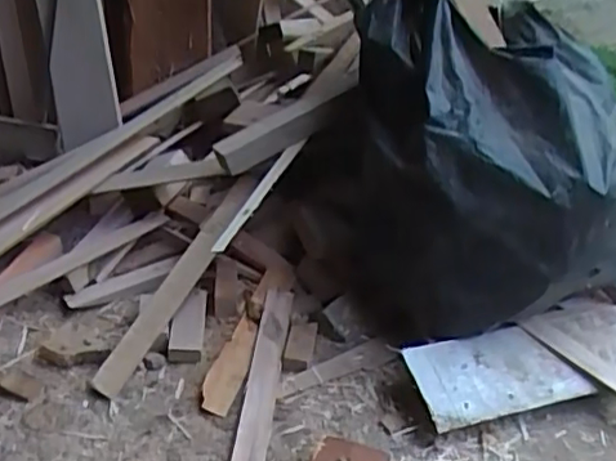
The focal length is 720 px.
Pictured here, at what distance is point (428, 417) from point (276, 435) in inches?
5.31

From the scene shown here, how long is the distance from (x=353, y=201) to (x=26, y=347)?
14.25 inches

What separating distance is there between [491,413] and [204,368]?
26.8 cm

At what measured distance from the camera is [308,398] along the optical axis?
66.7 centimetres

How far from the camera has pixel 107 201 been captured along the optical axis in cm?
86.1

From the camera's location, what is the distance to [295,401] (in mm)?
663

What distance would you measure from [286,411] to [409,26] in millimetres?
412

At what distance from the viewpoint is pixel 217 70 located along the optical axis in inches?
37.36

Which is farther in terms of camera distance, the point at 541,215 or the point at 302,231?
the point at 302,231

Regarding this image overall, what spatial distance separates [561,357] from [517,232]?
0.134 metres

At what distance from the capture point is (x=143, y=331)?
701 millimetres

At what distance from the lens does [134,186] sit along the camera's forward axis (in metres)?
0.830

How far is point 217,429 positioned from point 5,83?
62.8cm

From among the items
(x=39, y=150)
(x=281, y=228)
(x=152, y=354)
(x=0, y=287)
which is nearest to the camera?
(x=152, y=354)

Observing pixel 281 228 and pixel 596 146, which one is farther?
pixel 281 228

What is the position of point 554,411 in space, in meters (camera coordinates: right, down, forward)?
(0.223, 0.164, 0.661)

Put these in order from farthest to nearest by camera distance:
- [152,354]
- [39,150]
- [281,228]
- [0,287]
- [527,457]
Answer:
[39,150] > [281,228] > [0,287] > [152,354] > [527,457]

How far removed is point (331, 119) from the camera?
30.85 inches

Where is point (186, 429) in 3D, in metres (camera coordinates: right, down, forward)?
(-0.108, 0.177, 0.640)

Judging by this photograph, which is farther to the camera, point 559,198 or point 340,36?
point 340,36

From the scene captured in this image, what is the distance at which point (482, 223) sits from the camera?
0.624m

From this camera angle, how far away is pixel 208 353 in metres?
0.710

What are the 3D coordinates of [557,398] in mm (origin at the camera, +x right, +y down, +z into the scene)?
(223, 150, 653)
